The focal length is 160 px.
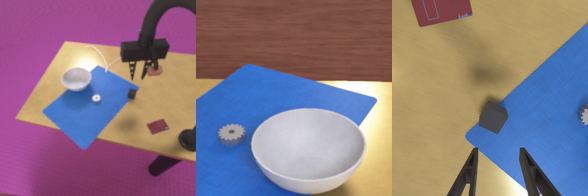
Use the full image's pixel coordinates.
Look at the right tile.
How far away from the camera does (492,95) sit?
0.291 metres

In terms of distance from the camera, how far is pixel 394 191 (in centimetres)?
35.0

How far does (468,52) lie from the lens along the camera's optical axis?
267 mm

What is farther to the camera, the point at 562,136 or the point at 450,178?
the point at 450,178

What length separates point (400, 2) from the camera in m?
0.243

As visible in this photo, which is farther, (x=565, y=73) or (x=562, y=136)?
(x=562, y=136)

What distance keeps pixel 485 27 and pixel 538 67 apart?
111 millimetres

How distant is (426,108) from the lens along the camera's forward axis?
295mm

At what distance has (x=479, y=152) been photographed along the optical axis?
326 mm

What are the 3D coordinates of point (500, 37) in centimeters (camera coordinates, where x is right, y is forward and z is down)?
(1.7, 26.2, -9.8)

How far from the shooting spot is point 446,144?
1.045 ft

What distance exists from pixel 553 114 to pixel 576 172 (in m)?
0.151

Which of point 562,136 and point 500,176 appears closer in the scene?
point 562,136

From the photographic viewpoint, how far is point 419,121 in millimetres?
302

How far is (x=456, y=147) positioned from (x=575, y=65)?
267 mm

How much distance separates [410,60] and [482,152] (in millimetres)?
213

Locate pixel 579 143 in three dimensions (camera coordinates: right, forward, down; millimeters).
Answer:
(180, 323, 91)
